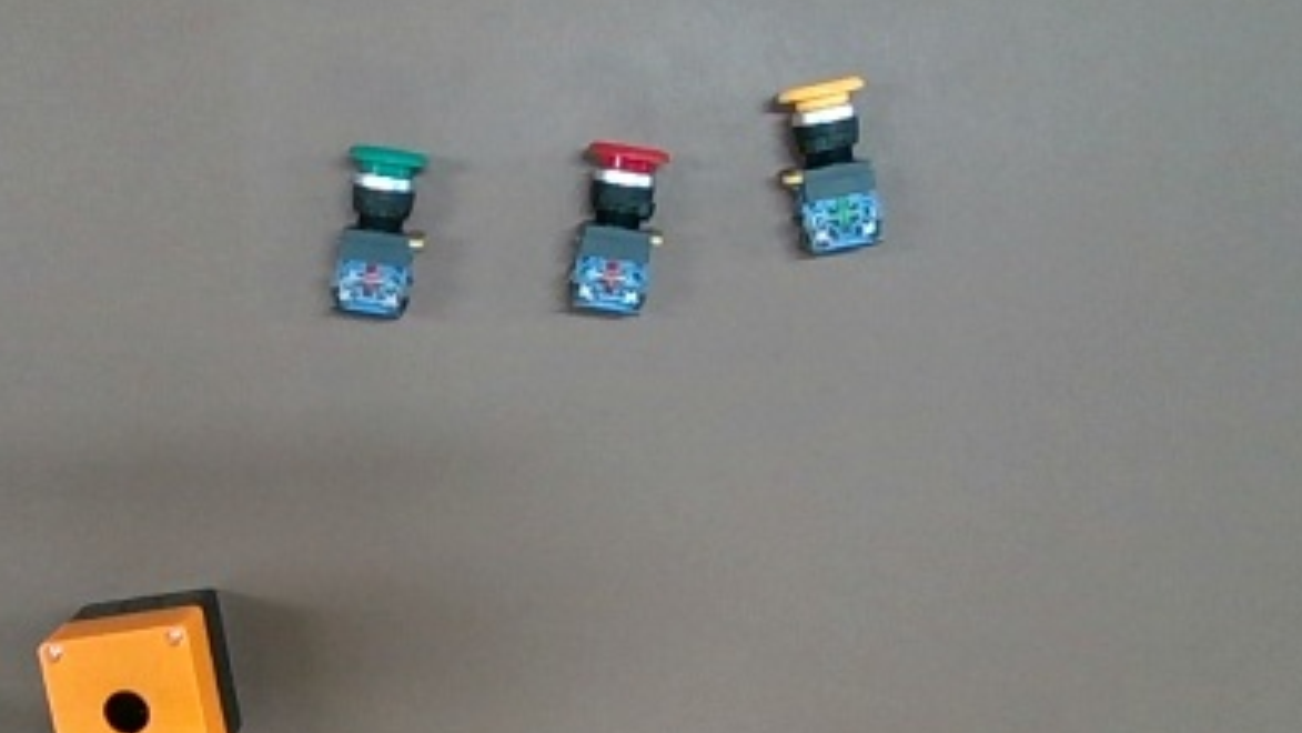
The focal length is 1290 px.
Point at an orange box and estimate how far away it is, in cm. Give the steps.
Location: (141, 674)
Edge pixels: (50, 713), (230, 678)
Apparent span = sqrt((230 - 50)^2 + (713 - 678)^2) = 183 px
Physical span: about 8.5 cm
Distance from the camera = focal length * physical span / apparent span = 1290 * 8.5 / 183 = 59.9 cm
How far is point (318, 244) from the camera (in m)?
0.631
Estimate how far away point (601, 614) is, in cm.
65.4
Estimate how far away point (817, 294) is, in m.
0.626
